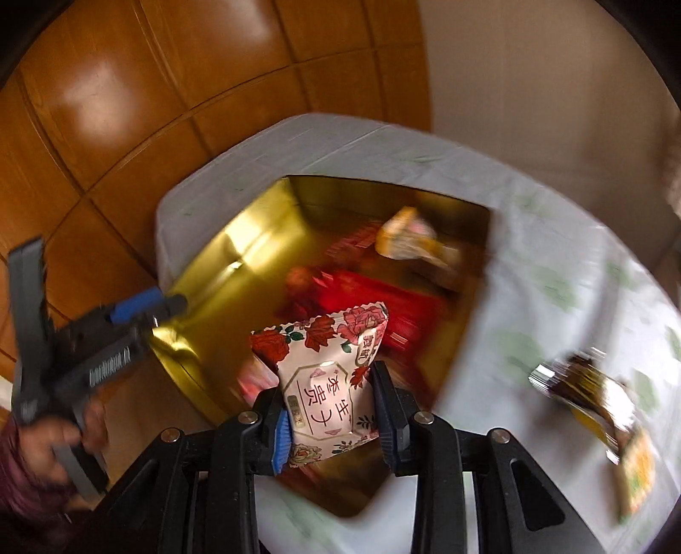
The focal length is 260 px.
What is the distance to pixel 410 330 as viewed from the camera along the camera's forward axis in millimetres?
199

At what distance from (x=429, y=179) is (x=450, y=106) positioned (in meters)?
1.157

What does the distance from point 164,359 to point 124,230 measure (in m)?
0.669

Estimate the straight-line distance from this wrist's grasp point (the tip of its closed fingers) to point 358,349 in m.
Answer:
0.045

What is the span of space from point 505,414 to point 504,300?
102 mm

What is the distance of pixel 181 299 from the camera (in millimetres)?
188

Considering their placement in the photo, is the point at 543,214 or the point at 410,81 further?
the point at 410,81

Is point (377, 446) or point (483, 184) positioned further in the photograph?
point (483, 184)

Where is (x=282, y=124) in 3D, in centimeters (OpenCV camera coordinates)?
(-15.2, -50.2, 62.8)

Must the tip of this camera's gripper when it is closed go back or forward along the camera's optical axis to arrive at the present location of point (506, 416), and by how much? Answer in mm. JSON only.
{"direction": "forward", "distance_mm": 23}

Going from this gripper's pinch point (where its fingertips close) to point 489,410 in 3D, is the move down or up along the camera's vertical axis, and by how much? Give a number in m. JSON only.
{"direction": "down", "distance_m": 0.048}

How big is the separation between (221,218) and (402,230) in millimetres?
309

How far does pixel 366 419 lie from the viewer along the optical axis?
0.094m

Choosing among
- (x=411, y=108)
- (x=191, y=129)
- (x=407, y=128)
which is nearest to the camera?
(x=407, y=128)

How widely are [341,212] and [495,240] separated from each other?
0.190 metres

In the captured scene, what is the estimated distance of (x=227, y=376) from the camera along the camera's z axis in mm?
228

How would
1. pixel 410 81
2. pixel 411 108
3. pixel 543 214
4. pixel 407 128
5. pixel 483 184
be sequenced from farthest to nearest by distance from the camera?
pixel 411 108 → pixel 410 81 → pixel 407 128 → pixel 483 184 → pixel 543 214

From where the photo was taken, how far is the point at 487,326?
0.638 ft

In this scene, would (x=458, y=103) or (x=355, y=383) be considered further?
(x=458, y=103)

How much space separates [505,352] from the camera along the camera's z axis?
0.179 metres

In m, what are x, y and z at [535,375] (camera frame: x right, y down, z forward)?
(0.164, 0.064, 0.161)

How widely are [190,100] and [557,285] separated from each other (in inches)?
35.20

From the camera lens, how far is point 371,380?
0.325 ft

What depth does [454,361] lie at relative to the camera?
0.187 metres

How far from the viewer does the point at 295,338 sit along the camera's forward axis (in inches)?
3.46

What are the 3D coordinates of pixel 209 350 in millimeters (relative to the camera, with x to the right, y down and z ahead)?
(-133, 56, 250)

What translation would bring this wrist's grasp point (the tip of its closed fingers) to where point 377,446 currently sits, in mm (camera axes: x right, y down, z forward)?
(29, 71, 36)
